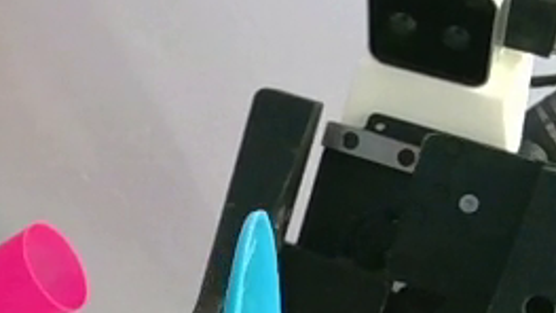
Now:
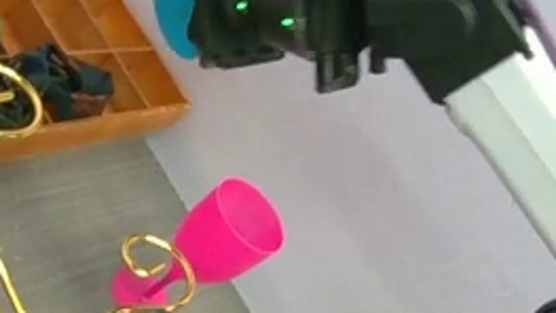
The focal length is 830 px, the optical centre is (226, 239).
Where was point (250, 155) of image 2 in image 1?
[28, 166]
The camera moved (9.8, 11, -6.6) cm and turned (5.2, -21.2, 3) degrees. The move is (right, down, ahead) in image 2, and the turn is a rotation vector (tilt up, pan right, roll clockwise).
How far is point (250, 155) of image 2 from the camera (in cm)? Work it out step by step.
In image 1: (28, 166)
Lens distortion: small
With the camera's turn undone = (28, 166) rotated by (-5.2, 21.2, -3) degrees = (338, 245)
Parallax in y = 245 − 155 = 90 px
Pixels from centre = 245 − 239 = 6 px
Depth = (focal length × move down − pixels from centre × move ahead) ÷ parallax = (830 × 11 − 6 × (-6.6)) ÷ 90 = (9130 − (-39.6)) ÷ 90 = 9169.6 ÷ 90 = 101.9 cm
